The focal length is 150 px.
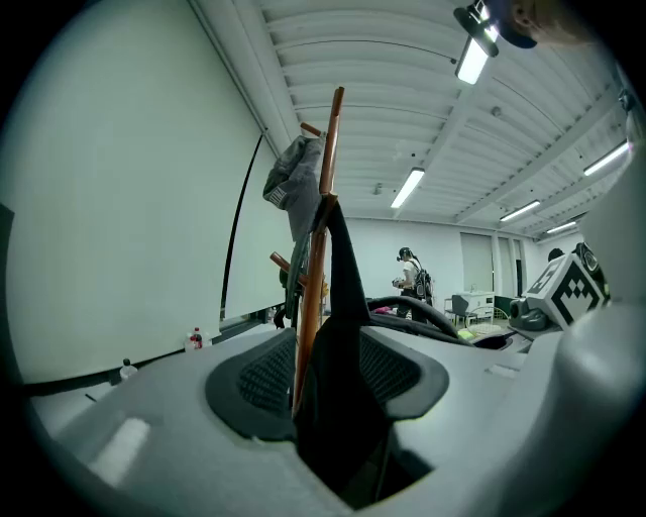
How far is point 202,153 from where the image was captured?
2.406ft

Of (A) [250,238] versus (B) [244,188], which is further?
(A) [250,238]

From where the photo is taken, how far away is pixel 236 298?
1.218 metres

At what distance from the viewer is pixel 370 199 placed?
11.178 ft

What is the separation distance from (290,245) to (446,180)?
3144 millimetres

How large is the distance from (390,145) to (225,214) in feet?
7.458

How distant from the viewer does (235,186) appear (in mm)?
1123

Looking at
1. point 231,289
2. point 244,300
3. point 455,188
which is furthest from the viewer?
point 455,188

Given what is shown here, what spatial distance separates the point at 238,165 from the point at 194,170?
0.484 metres

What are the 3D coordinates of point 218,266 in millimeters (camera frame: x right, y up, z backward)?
(-812, -92, -1012)

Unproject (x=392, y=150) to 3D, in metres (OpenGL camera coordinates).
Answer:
(0.993, 1.549, -1.925)

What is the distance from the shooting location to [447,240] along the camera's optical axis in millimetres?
3561

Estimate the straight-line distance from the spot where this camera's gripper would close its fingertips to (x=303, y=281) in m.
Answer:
0.189

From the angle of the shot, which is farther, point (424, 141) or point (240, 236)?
point (424, 141)

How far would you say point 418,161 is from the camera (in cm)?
199.5

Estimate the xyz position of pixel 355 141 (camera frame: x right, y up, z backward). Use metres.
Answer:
(0.429, 1.615, -1.881)

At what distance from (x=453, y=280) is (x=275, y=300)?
427.3 centimetres

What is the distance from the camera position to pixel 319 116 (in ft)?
4.960

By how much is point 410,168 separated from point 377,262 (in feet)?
7.224

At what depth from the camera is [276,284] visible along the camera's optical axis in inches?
79.80

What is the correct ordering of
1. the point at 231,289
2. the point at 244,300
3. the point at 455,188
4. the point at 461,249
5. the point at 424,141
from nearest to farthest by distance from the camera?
the point at 231,289
the point at 244,300
the point at 424,141
the point at 455,188
the point at 461,249

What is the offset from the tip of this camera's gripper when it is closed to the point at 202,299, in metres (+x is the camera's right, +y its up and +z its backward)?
(-0.855, -0.259, -0.744)

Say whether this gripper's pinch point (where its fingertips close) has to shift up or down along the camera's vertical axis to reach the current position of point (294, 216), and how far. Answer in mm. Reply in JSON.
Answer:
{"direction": "up", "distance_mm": 134}

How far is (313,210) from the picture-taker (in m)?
0.264

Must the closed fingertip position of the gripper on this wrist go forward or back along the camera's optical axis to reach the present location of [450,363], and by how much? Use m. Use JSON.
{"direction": "back", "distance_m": 0.063}

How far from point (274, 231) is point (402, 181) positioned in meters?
2.492
